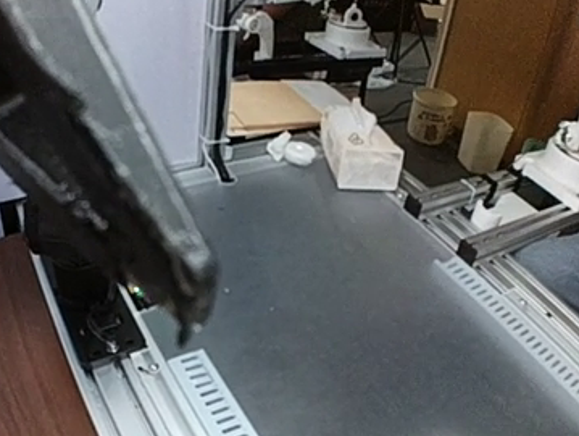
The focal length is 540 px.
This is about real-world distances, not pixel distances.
The direct distance between the spot at pixel [528, 184] and the spot at pixel [199, 18] works out to 60.3 centimetres.
Taking depth into account, the spot at pixel [481, 217] and the spot at pixel [434, 73] are 244.8 centimetres apart.
Seen from the camera, the spot at pixel [199, 18] lies at a depth of 67.8 centimetres.
The spot at pixel [528, 184] sits 88.7 centimetres from the camera.
In this image, the depth of the spot at pixel [434, 73] is roughly 301.2 centimetres.
